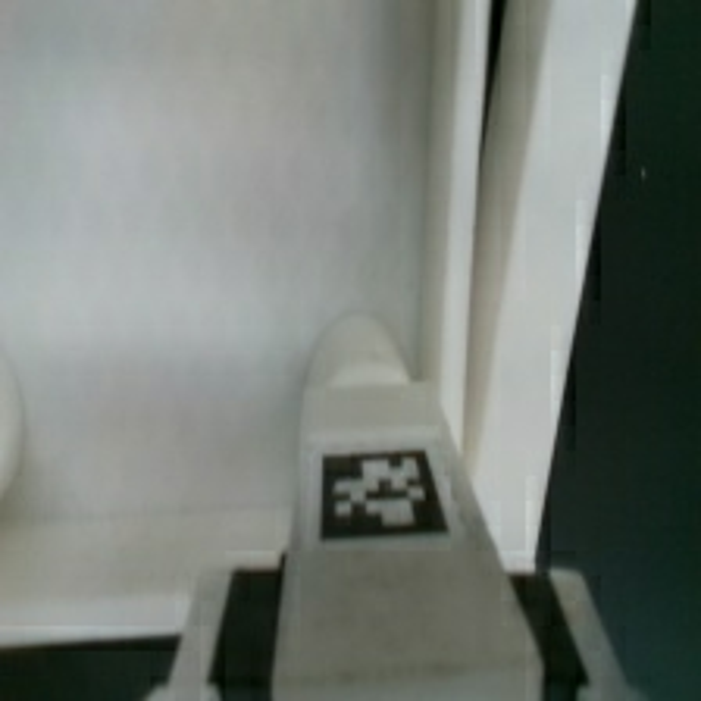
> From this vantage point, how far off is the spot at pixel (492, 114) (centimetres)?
Maybe 12.8 centimetres.
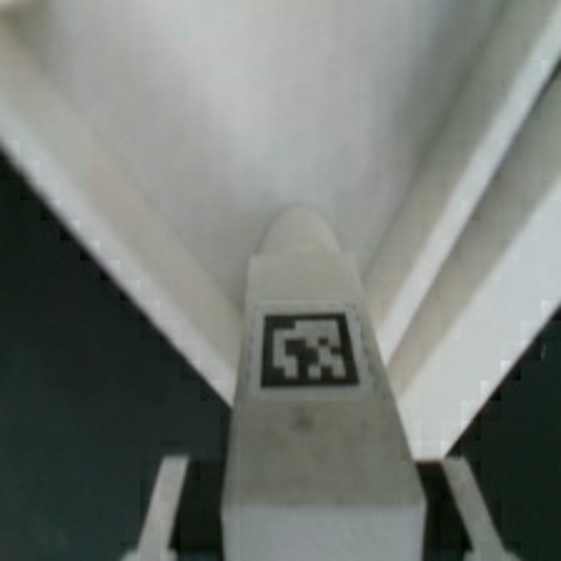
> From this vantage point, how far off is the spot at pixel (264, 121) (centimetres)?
Maybe 13.3 centimetres.
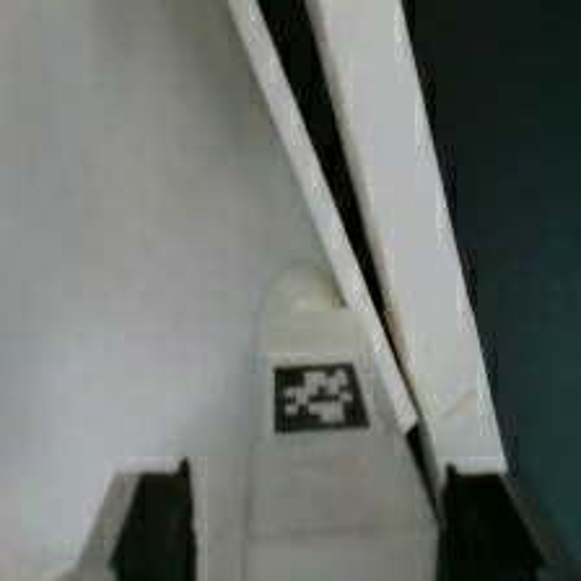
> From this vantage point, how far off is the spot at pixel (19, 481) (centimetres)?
Maybe 15.3 centimetres.
